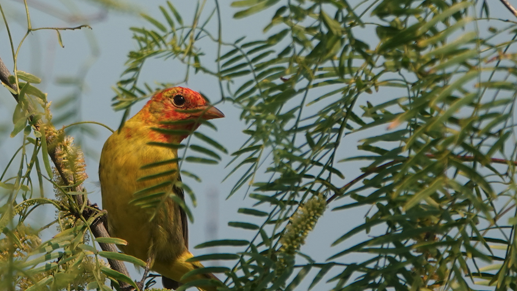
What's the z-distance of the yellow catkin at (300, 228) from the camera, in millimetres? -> 493
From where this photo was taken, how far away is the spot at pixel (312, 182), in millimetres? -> 518
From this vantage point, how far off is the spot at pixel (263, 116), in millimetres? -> 503
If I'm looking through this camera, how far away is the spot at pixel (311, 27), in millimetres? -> 498
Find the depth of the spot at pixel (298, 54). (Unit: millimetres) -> 499
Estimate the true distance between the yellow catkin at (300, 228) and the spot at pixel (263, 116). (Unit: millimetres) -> 60
